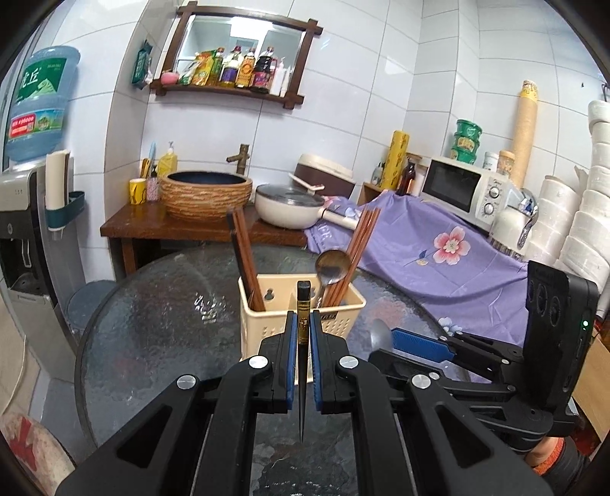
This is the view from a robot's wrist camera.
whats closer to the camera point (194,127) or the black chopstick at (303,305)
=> the black chopstick at (303,305)
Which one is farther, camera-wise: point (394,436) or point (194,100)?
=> point (194,100)
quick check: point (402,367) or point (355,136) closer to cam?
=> point (402,367)
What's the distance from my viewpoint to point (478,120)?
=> 36.8 inches
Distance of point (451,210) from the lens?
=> 35.0 inches
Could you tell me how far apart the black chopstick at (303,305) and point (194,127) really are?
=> 46.5 inches
